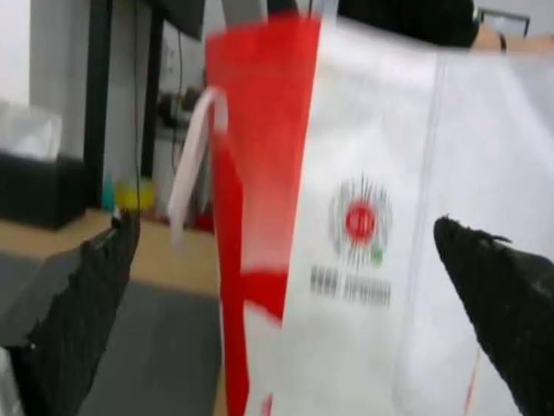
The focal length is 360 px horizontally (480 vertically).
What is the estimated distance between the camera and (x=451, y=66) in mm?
232

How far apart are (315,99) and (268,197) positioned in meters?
0.058

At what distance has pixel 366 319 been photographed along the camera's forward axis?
9.96 inches

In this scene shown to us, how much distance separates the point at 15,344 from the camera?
0.069 metres

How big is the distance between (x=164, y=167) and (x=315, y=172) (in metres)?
1.712

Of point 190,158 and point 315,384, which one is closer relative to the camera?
point 315,384

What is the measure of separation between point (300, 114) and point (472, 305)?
14.9 cm

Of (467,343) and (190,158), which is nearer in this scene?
(467,343)

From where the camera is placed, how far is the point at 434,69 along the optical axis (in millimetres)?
232

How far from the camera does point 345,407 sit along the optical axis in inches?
10.17

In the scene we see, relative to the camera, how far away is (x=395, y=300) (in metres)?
0.252

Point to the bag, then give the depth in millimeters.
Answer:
[380,257], 248 millimeters

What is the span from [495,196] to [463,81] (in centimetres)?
6.1

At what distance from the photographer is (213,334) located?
0.495m

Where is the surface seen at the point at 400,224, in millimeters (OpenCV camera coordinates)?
(82, 9, 246)

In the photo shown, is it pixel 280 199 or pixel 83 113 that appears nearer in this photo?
pixel 280 199

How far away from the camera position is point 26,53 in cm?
75.6

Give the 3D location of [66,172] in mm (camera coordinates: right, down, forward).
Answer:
(-414, -52, 688)
